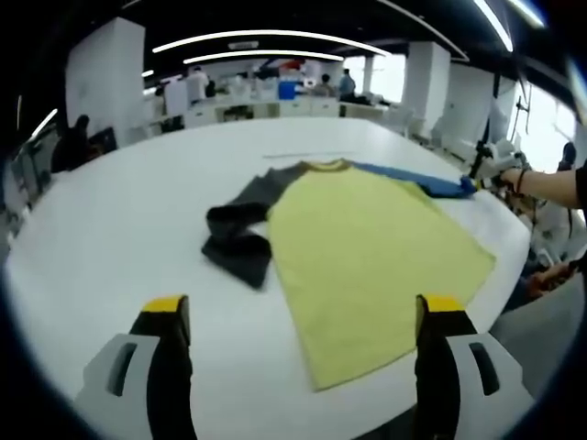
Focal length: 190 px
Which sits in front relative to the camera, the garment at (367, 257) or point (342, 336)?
point (342, 336)
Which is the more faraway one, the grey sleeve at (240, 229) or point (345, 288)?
grey sleeve at (240, 229)
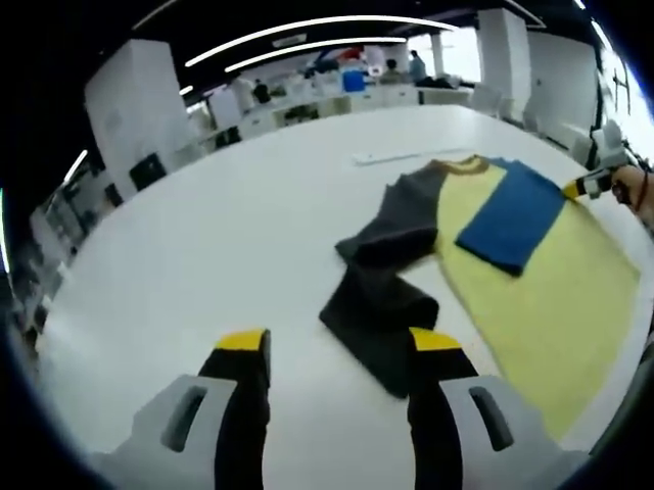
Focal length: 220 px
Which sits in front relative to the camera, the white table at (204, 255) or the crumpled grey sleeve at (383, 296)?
crumpled grey sleeve
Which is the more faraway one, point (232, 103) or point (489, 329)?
point (232, 103)
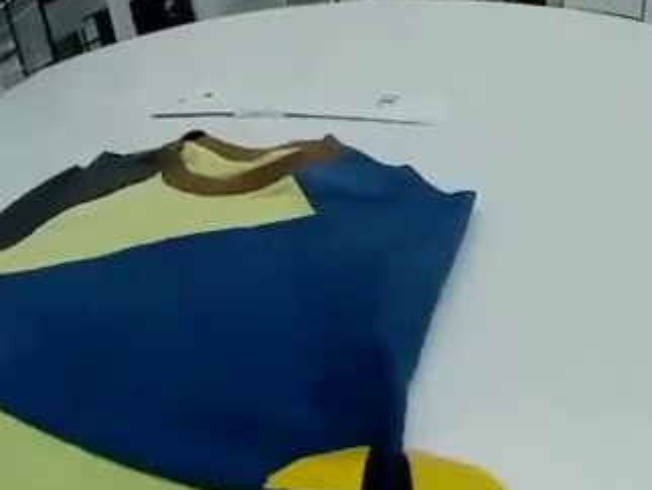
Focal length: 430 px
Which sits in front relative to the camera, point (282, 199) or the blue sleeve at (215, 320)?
blue sleeve at (215, 320)
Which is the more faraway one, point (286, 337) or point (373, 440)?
point (286, 337)
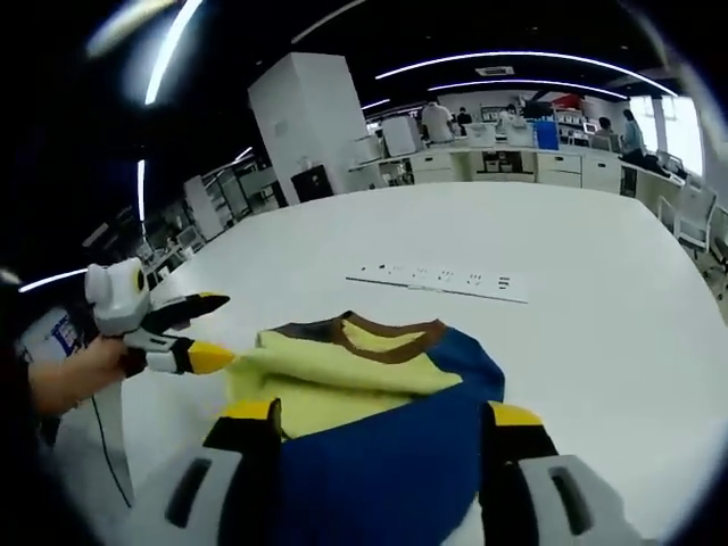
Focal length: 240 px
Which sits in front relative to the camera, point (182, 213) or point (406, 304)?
point (406, 304)
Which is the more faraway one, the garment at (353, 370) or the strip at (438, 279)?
strip
